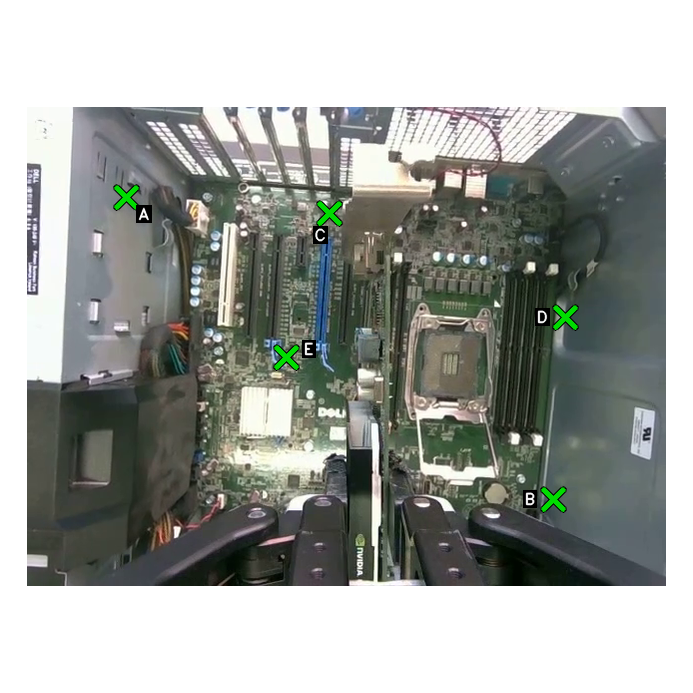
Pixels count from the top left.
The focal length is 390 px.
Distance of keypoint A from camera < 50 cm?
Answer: Yep.
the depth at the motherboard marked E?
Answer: Around 34.4 cm.
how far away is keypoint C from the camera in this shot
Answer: Depth: 34.0 cm.
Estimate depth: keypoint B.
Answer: Roughly 33.3 cm.
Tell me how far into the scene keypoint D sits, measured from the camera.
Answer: About 33.8 cm.
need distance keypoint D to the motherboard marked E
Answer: Approximately 24.4 cm.
